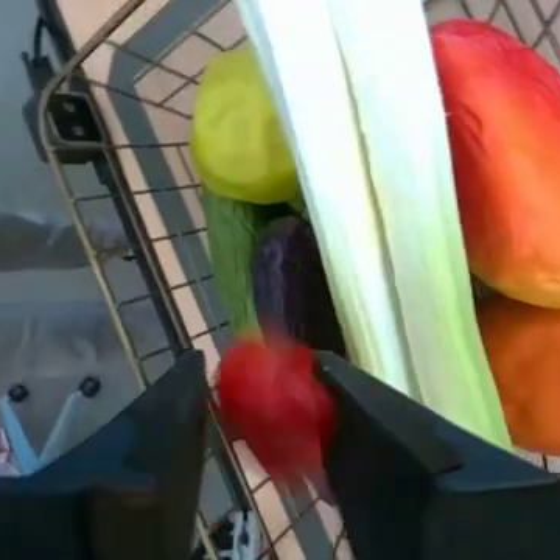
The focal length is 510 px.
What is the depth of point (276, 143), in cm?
22.5
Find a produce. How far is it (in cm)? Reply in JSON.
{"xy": [537, 210], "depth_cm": 16.6}
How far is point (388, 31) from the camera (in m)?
0.131
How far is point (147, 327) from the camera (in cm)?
36.8
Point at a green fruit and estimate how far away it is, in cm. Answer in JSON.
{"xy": [243, 157], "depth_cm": 23.1}
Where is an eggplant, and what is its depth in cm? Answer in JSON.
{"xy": [294, 310], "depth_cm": 20.6}
